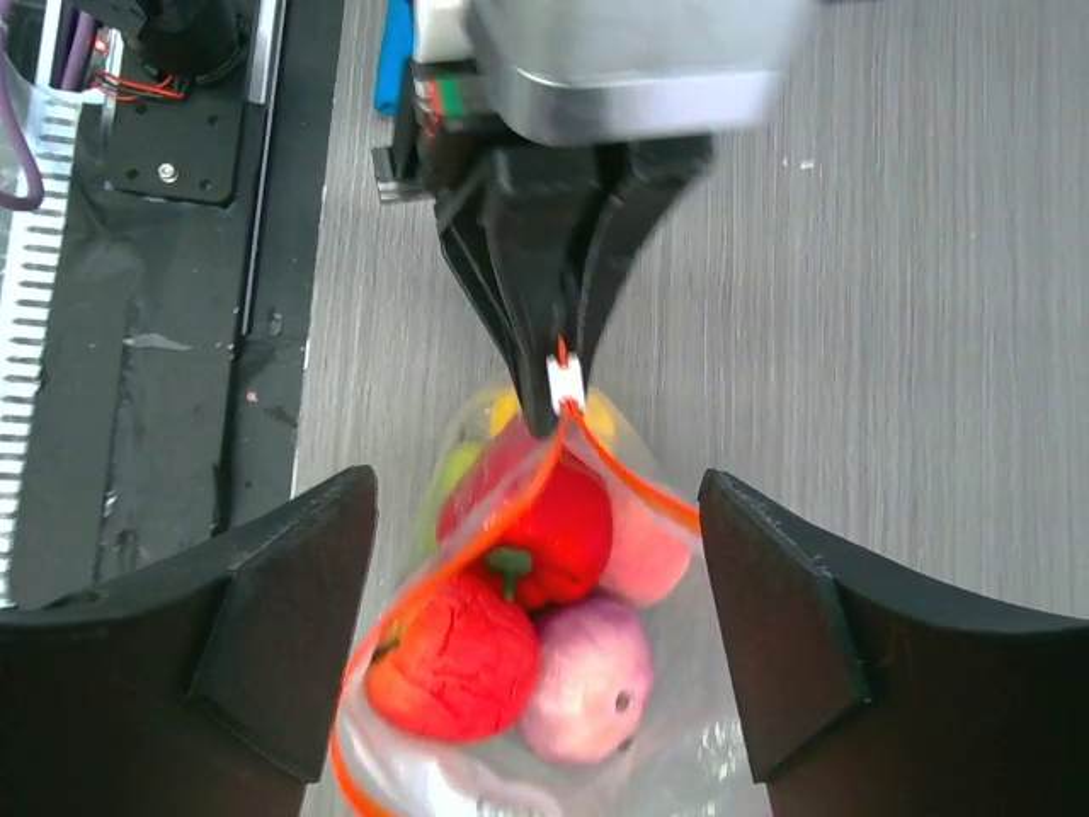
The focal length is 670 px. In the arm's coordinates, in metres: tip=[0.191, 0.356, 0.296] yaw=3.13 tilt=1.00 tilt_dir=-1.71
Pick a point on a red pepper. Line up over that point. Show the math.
Red pepper: at (451, 673)
Where the gripper would land: (475, 486)
Offset right in the picture: about -0.010 m
Offset up in the picture: about -0.069 m
Picture right, in the arm's axes = (cos(yaw), sin(yaw)) = (cos(3.13), sin(3.13)) = (-1.000, 0.012)
Picture up, in the arm's axes = (-sin(yaw), cos(yaw)) = (-0.012, -1.000)
Move = offset right * picture right + offset up * picture up = -0.010 * (-1.000, 0.012) + (-0.069) * (-0.012, -1.000) = (0.011, 0.069) m
Goal = tip + move = (0.191, 0.356) + (0.011, 0.069) = (0.202, 0.425) m
Length of the move = sqrt(0.011^2 + 0.069^2) = 0.070 m
Lined up to begin with (within 0.02 m)? 0.070 >= 0.02, so no
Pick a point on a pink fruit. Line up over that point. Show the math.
Pink fruit: at (596, 681)
Where the gripper would land: (475, 486)
Offset right in the picture: about 0.054 m
Offset up in the picture: about -0.084 m
Picture right, in the arm's axes = (cos(yaw), sin(yaw)) = (cos(3.13), sin(3.13)) = (-1.000, 0.012)
Picture up, in the arm's axes = (-sin(yaw), cos(yaw)) = (-0.012, -1.000)
Move = offset right * picture right + offset up * picture up = 0.054 * (-1.000, 0.012) + (-0.084) * (-0.012, -1.000) = (-0.053, 0.085) m
Goal = tip + move = (0.191, 0.356) + (-0.053, 0.085) = (0.138, 0.441) m
Length of the move = sqrt((-0.053)^2 + 0.085^2) = 0.100 m
Lined up to begin with (within 0.02 m)? 0.100 >= 0.02, so no
